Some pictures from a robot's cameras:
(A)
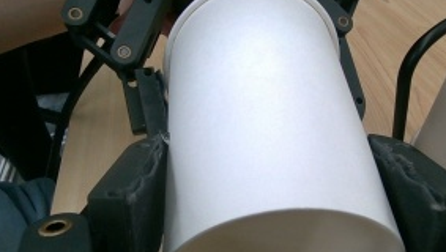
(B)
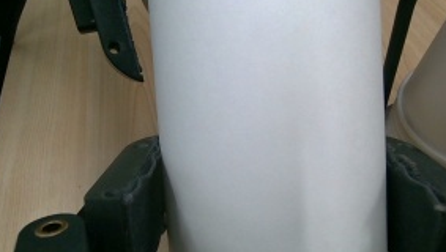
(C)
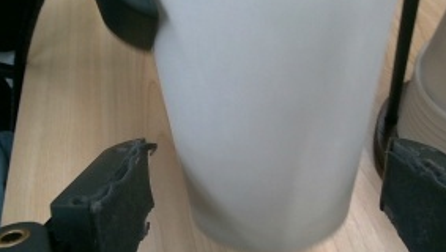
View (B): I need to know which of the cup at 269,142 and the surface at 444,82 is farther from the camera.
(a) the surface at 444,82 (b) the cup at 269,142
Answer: (a) the surface at 444,82
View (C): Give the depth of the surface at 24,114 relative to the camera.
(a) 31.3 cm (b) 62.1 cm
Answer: (a) 31.3 cm
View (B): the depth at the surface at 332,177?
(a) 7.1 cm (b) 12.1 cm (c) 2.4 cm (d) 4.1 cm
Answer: (a) 7.1 cm
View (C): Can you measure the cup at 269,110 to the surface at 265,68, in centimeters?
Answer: 1.2 cm
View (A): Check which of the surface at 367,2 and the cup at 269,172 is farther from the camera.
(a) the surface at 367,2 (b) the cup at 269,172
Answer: (a) the surface at 367,2
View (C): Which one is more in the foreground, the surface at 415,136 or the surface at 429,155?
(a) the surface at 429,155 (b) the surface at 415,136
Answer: (a) the surface at 429,155
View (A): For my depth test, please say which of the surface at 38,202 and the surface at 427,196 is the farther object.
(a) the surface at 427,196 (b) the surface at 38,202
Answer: (b) the surface at 38,202
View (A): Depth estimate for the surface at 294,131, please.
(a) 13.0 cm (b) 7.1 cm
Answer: (b) 7.1 cm
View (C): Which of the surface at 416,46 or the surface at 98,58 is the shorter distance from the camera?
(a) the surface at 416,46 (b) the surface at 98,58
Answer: (a) the surface at 416,46
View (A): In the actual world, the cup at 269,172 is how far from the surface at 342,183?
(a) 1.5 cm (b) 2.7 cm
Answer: (a) 1.5 cm
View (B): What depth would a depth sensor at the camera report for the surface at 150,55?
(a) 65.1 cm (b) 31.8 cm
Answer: (b) 31.8 cm
